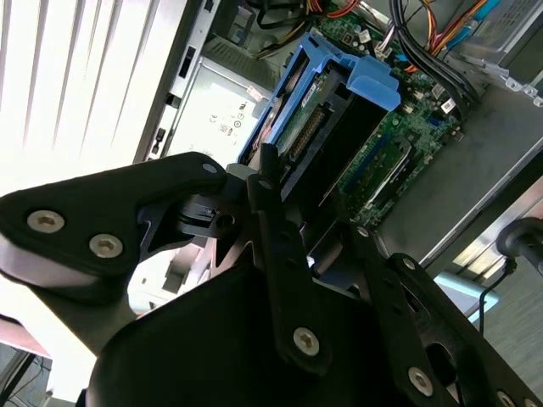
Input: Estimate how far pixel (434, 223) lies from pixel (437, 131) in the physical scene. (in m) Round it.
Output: 0.13 metres
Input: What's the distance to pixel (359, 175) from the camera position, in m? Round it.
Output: 0.48 metres
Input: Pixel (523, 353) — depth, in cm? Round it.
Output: 211 centimetres
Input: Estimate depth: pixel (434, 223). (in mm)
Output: 416 millimetres
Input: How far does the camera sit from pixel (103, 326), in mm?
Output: 65 millimetres
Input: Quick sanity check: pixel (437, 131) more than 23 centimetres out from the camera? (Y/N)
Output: Y
